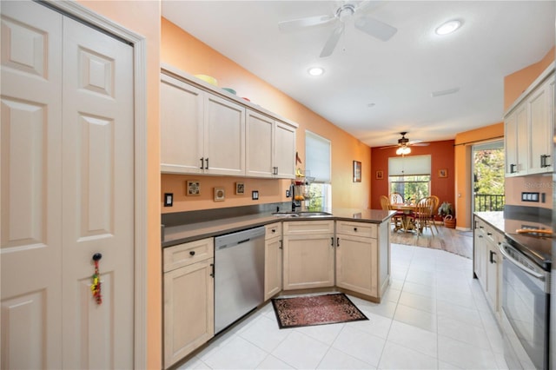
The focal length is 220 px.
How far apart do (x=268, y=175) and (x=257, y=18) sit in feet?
4.93

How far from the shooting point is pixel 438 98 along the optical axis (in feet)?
12.0

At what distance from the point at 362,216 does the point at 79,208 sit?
7.97ft

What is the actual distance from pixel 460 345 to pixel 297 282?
4.70 feet

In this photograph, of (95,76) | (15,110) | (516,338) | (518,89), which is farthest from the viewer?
(518,89)

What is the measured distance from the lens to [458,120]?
4.83m

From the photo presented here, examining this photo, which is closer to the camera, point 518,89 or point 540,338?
point 540,338

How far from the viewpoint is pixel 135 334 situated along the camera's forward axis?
3.95 ft

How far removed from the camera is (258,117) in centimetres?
247

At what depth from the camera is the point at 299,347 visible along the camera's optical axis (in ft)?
5.64

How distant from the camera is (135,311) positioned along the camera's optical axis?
120cm

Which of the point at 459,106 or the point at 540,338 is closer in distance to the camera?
the point at 540,338

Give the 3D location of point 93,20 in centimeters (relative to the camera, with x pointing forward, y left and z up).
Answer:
(105, 87, 78)

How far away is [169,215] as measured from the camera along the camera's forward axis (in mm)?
1906

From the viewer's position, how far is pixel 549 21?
1.89 metres

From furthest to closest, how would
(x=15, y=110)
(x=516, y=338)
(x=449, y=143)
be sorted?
(x=449, y=143) > (x=516, y=338) > (x=15, y=110)

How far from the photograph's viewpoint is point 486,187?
19.1 ft

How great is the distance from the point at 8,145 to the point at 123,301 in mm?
856

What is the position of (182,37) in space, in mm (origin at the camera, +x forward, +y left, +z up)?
(2078, 889, 1376)

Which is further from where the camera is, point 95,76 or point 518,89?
point 518,89

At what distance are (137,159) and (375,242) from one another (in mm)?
2208

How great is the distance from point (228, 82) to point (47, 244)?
2.16 meters

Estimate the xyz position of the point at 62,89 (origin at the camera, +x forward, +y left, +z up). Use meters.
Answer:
(0.97, 0.94, 0.42)
